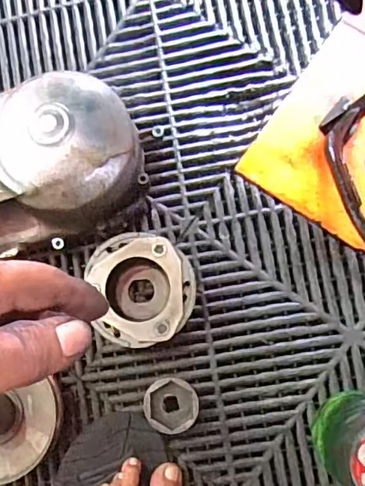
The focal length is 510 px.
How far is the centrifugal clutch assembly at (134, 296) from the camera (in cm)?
52.1
